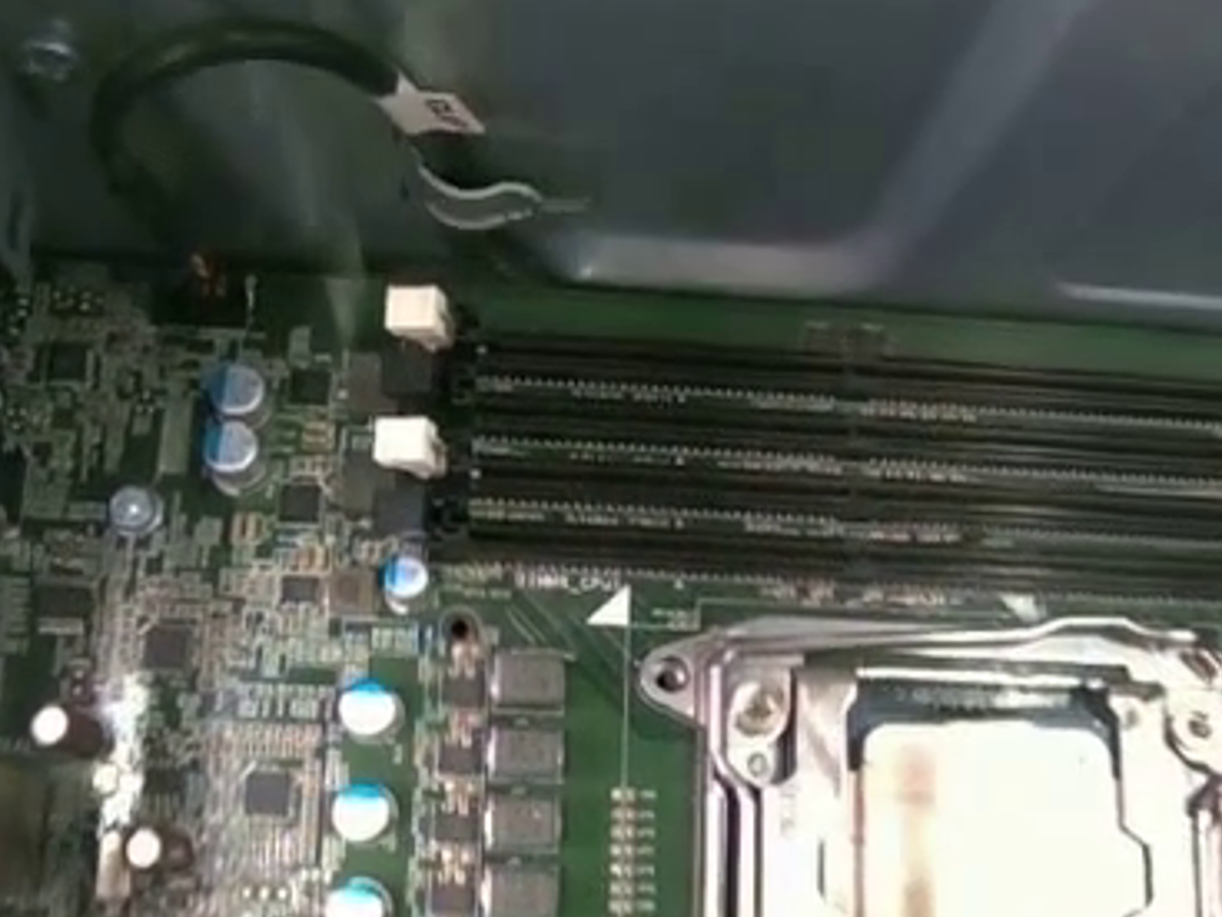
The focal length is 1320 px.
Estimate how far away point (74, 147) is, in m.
0.173
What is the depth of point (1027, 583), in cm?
21.1
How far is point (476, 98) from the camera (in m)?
0.174
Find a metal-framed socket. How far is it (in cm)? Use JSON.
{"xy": [768, 898], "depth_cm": 19.3}
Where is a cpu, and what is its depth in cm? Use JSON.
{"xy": [991, 872], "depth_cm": 19.5}
